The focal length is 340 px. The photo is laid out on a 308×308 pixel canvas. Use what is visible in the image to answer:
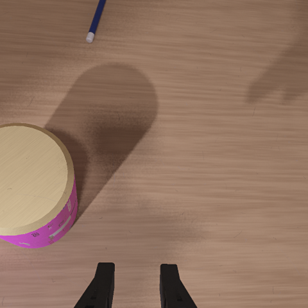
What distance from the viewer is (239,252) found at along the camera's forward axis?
33.3 centimetres

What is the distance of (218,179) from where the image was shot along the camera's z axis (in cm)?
35.4

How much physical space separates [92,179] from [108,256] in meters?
0.074

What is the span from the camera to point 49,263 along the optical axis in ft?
0.973

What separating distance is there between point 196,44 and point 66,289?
0.301 metres

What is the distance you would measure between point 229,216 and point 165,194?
0.068 m

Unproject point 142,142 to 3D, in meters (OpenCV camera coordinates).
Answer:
(-0.012, -0.012, 0.352)

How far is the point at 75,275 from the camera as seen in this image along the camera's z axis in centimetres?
29.7

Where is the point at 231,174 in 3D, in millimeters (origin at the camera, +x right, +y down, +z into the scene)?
(81, 21, 359)

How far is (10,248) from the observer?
294 millimetres

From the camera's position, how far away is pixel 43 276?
0.292m

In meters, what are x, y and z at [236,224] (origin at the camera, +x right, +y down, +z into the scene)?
(0.082, 0.070, 0.342)

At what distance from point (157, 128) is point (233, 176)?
9.4 centimetres

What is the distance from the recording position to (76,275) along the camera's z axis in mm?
298

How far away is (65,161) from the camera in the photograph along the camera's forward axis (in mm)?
218

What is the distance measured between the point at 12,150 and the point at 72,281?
0.465 feet

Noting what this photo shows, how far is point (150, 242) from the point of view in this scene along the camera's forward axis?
320mm
